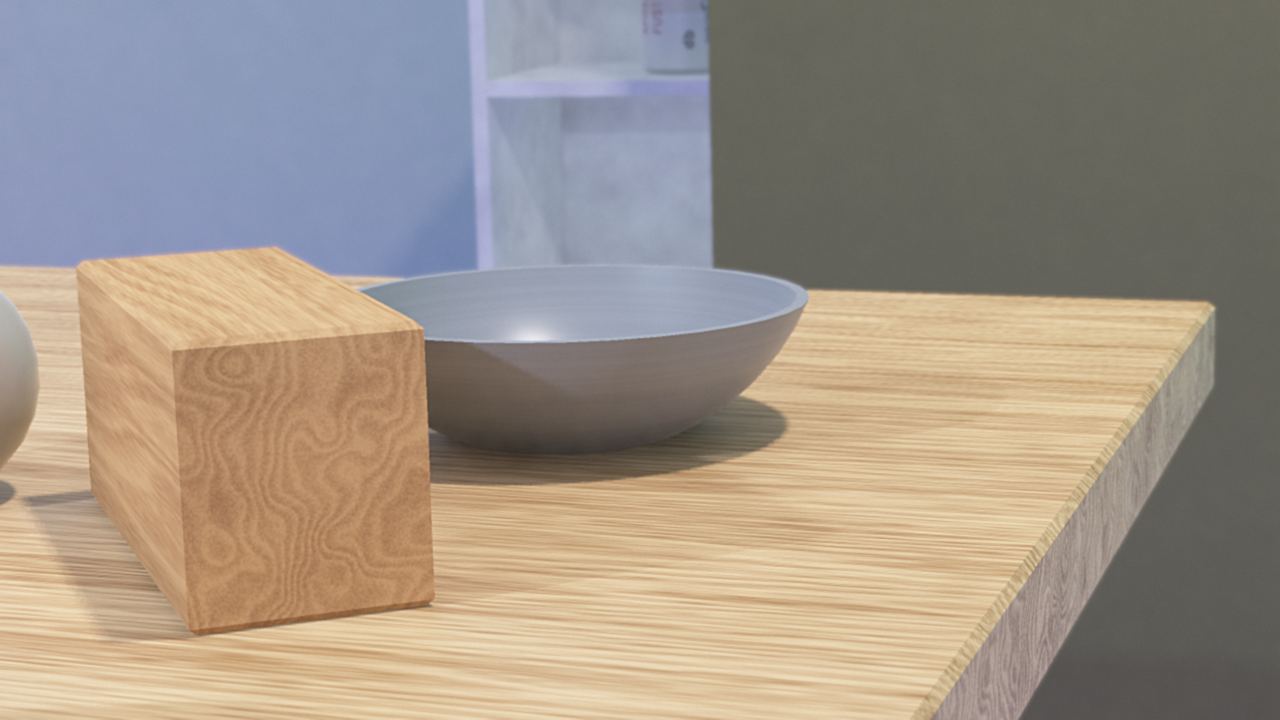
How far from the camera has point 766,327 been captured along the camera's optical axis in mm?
567

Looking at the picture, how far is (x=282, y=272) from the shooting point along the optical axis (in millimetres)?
510

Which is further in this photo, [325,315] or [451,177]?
[451,177]

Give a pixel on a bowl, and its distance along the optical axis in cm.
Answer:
(589,374), 54.7 cm

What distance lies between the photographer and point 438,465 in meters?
0.57

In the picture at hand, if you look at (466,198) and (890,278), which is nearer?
(890,278)

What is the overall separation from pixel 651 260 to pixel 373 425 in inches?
77.89

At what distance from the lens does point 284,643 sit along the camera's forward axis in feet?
1.42

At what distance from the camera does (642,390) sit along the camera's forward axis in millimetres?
555

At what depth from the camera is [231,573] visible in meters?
0.44

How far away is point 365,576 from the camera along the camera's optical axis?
0.45m

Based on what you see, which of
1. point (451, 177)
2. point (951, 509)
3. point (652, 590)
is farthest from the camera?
point (451, 177)

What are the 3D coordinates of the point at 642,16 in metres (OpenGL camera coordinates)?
(0.002, 0.313, -2.169)

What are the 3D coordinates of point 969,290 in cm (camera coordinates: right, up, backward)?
(22.1, 4.7, -159.7)

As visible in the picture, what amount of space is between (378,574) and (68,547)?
9.1cm

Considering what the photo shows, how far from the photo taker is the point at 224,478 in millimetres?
435

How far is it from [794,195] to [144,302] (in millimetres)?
1175

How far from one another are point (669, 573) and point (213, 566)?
0.09 m
